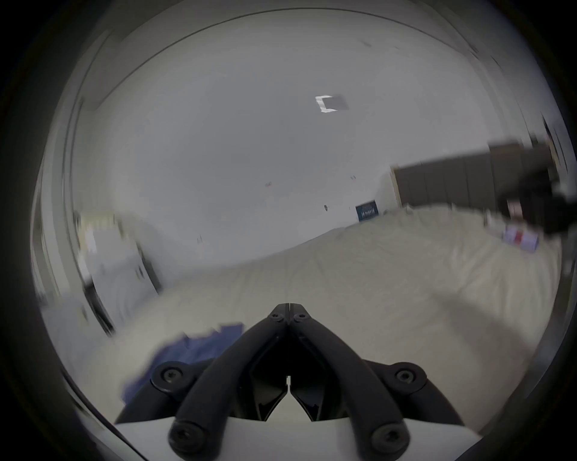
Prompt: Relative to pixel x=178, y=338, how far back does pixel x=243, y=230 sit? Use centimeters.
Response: 76.9

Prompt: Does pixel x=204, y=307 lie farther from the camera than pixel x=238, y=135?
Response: no

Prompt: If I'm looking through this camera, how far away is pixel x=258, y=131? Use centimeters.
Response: 109.7

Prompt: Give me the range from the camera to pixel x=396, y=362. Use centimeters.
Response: 19.8

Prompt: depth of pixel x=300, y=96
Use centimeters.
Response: 105.2

